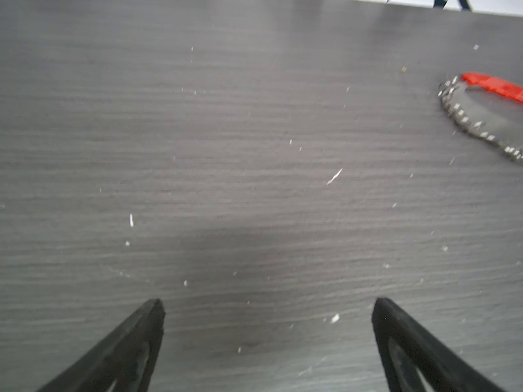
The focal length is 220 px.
The distance separating the curved red plastic segment at [495, 85] from the fingertips is 16.7 inches.
